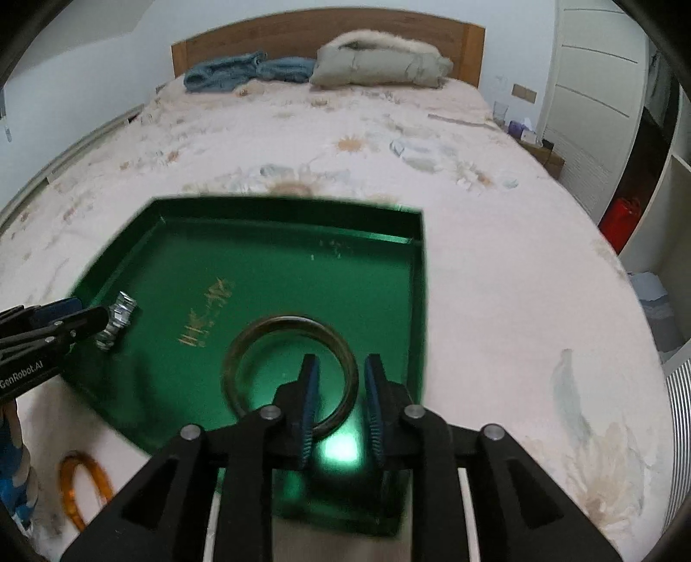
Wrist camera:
pixel (x=537, y=131) or pixel (x=306, y=435) in front: pixel (x=306, y=435)
sensor-to-pixel (x=316, y=485) distance: 108 mm
pixel (x=532, y=298) vs pixel (x=220, y=245) nearer camera: pixel (x=532, y=298)
deeper object, pixel (x=407, y=253) vs pixel (x=254, y=435): pixel (x=407, y=253)
estimated 3D distance, pixel (x=306, y=435) to pixel (x=537, y=131): 1858 mm
Distance (pixel (x=254, y=435), pixel (x=220, y=245)): 202 mm
